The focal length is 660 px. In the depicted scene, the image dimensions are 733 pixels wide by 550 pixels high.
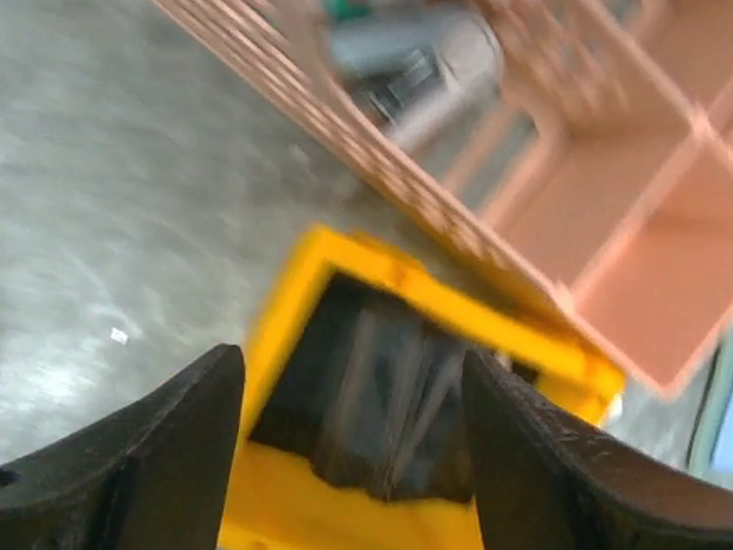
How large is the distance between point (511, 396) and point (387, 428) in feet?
0.659

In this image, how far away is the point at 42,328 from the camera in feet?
0.911

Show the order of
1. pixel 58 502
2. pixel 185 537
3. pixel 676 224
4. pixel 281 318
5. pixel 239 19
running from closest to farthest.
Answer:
pixel 58 502 < pixel 185 537 < pixel 239 19 < pixel 281 318 < pixel 676 224

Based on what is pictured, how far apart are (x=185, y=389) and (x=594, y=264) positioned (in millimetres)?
169

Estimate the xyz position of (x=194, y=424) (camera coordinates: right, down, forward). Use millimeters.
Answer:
(-29, 25, 111)

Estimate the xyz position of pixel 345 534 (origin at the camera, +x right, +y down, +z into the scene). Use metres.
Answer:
(-0.009, 0.107, 0.272)

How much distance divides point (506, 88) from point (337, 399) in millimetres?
161

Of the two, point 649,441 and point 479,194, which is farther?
point 649,441

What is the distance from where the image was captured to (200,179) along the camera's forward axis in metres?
0.282

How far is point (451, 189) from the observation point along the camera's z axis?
0.308 metres

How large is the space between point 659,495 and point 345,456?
246mm

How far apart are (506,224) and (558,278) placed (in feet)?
0.212

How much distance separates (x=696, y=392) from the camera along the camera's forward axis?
370mm

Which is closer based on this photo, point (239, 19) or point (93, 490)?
point (93, 490)

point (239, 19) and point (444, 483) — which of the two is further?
point (444, 483)

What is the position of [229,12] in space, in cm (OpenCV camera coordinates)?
(-4.1, -7.9, 19.7)

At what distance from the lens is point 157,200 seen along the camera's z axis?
279 mm

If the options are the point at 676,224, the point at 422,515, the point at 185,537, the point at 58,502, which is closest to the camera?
the point at 58,502

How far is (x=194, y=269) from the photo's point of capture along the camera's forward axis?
288mm

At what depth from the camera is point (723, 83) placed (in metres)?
0.241

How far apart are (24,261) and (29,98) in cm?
6.6

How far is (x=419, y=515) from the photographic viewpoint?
12.74 inches

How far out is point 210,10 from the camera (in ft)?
0.691
